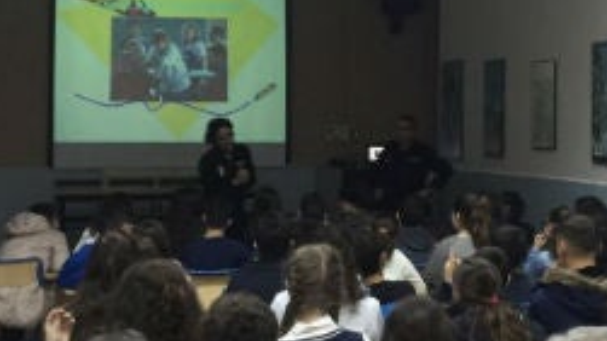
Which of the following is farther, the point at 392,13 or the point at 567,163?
the point at 392,13

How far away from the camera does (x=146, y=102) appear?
11.8 metres

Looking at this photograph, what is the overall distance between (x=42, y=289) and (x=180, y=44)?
175 inches

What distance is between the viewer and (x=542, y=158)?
9258 mm

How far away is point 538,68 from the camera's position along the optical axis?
9.36 metres

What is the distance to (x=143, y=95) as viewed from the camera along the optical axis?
38.7 feet

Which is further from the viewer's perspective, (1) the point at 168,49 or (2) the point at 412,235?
(1) the point at 168,49

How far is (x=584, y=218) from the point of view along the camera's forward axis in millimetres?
4765

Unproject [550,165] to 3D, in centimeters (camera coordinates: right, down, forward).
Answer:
(197, -3, 912)

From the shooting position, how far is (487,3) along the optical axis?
10596 millimetres

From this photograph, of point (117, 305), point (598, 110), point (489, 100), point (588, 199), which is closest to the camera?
point (117, 305)

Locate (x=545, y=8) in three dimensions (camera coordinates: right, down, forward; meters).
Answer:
(1.96, -1.32, 9.21)

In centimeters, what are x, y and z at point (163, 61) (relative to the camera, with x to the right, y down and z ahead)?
(-138, -109, 1177)

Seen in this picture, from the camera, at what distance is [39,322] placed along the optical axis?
25.6 ft

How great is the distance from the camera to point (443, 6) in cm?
1190

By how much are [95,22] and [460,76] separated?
12.0ft

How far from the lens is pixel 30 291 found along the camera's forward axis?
767 centimetres

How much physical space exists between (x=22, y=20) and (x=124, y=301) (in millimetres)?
9260

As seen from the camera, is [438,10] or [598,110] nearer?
[598,110]

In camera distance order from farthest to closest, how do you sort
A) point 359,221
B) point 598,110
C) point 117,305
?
point 598,110, point 359,221, point 117,305

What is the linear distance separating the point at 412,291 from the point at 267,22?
7.37 meters

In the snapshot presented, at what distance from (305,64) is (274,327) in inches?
385

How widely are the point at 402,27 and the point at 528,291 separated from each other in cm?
756
